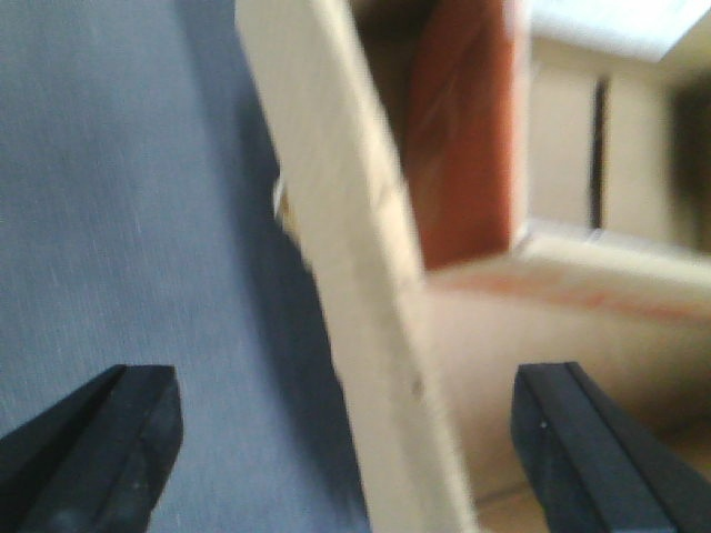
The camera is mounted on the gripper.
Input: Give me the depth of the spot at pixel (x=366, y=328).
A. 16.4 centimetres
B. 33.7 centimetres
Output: A
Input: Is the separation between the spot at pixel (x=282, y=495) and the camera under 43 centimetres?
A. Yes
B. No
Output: A
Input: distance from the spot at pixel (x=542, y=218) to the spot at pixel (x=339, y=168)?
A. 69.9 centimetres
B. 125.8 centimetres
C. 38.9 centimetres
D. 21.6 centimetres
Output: D
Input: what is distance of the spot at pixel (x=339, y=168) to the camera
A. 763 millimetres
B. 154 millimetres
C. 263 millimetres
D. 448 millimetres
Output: B
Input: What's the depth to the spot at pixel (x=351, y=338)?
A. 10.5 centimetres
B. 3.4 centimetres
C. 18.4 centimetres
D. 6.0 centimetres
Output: C
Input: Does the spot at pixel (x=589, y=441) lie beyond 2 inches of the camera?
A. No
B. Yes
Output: B
